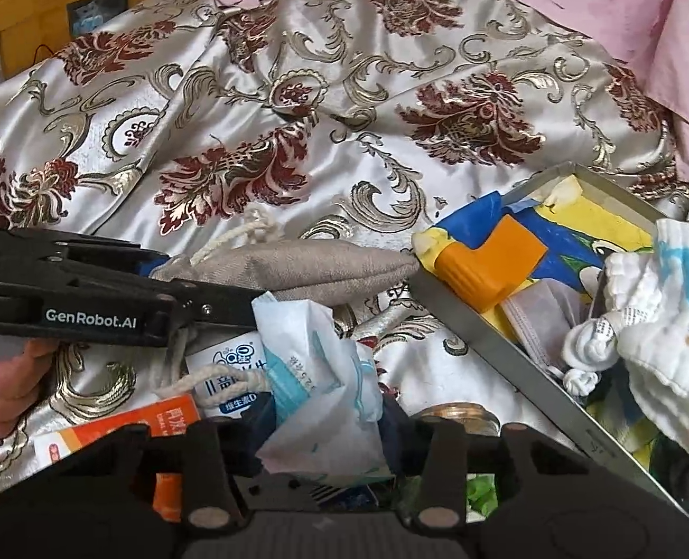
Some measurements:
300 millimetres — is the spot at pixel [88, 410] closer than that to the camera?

Yes

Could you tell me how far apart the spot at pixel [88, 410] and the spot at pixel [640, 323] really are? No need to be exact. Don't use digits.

Two hundred eighty-eight millimetres

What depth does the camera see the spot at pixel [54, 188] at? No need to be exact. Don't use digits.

Two hundred twenty-six millimetres

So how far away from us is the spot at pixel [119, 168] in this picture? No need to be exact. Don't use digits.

Two hundred sixty-seven millimetres

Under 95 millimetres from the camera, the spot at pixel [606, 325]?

No

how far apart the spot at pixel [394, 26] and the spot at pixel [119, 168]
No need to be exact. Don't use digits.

Four hundred fourteen millimetres

